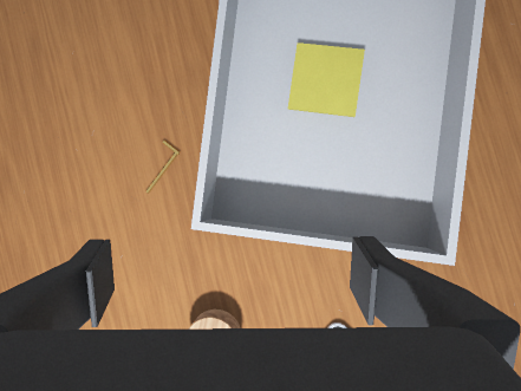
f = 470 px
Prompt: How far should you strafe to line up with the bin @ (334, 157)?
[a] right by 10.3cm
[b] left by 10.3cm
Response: [a]

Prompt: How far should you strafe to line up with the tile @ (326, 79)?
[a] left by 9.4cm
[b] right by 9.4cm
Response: [b]

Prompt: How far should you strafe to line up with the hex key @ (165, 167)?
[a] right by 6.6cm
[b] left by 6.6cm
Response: [b]

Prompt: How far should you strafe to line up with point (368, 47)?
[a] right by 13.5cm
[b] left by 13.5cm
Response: [a]

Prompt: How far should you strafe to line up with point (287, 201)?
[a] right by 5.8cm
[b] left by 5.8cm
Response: [a]

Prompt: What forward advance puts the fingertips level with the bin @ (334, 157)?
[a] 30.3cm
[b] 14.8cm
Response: [a]

